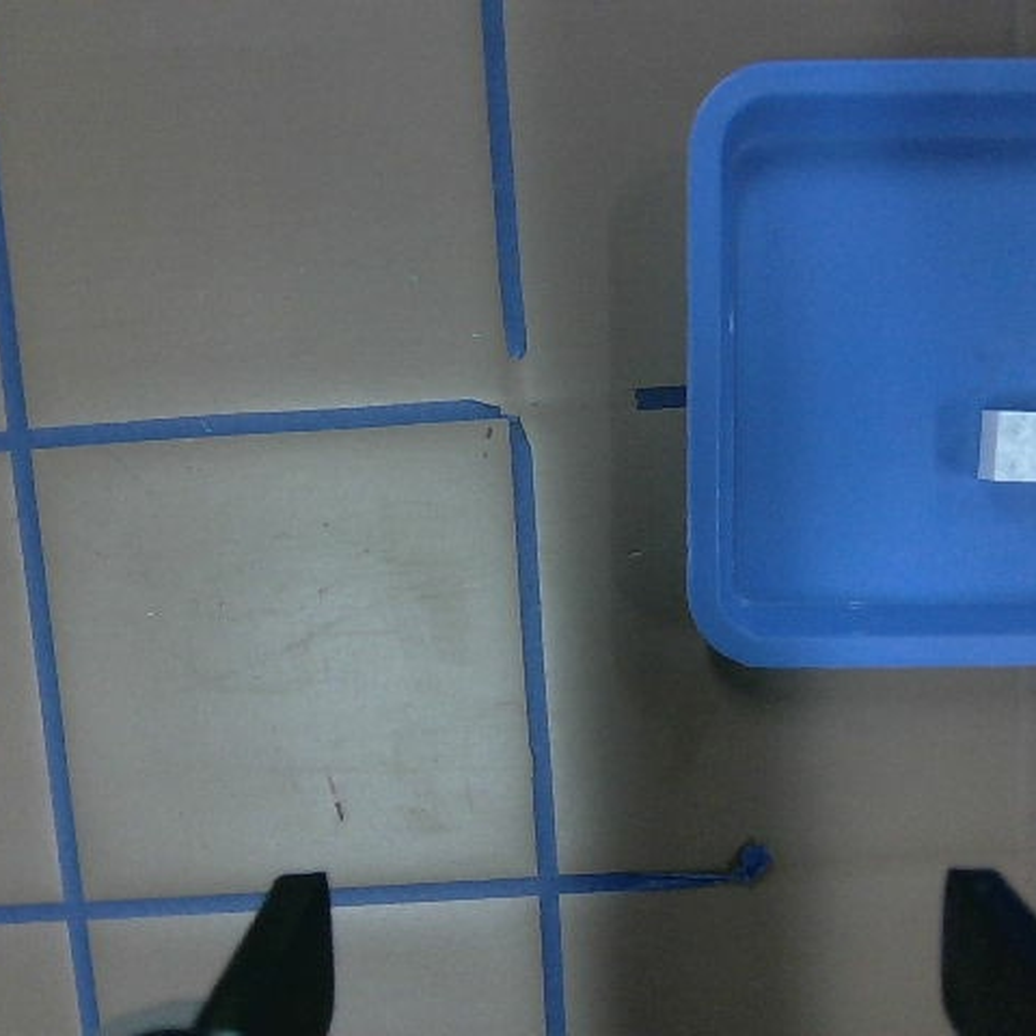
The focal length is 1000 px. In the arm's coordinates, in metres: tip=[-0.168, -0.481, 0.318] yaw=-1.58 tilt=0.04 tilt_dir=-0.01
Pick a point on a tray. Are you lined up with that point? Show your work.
Tray: pixel (935, 242)
Spot straight below the gripper: (596, 591)
Offset right in the picture ~ 0.161 m
Offset up in the picture ~ 0.160 m
Picture right, in the arm's axes = (cos(yaw), sin(yaw)) = (cos(-1.58), sin(-1.58)) = (-0.009, -1.000)
Picture up, in the arm's axes = (-sin(yaw), cos(yaw)) = (1.000, -0.009)
Move = offset right * picture right + offset up * picture up = 0.161 * (-0.009, -1.000) + 0.160 * (1.000, -0.009) = (0.159, -0.162) m
New position = tip + move = (-0.168, -0.481) + (0.159, -0.162) = (-0.009, -0.643) m
Length of the move = sqrt(0.159**2 + (-0.162)**2) = 0.227 m
Lined up (within 0.02 m)? 0.227 >= 0.02, so no
